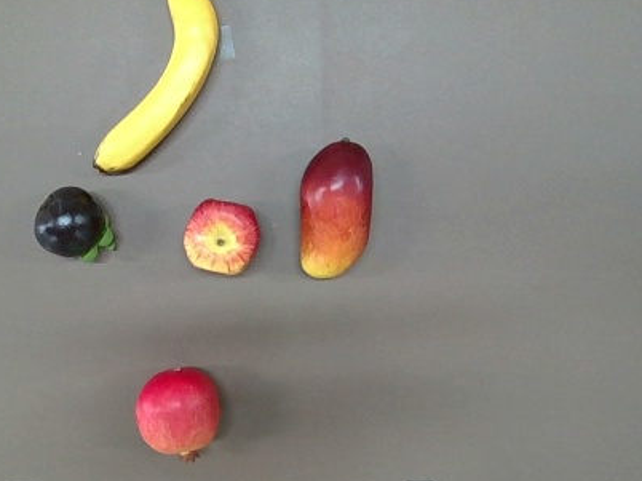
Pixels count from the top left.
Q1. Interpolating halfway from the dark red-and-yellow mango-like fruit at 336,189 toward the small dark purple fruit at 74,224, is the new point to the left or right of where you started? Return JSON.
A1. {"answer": "left"}

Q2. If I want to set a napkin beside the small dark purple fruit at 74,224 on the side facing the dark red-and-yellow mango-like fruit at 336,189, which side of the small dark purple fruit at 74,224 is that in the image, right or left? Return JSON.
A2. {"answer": "right"}

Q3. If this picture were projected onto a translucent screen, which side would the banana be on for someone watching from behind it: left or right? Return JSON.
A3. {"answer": "right"}

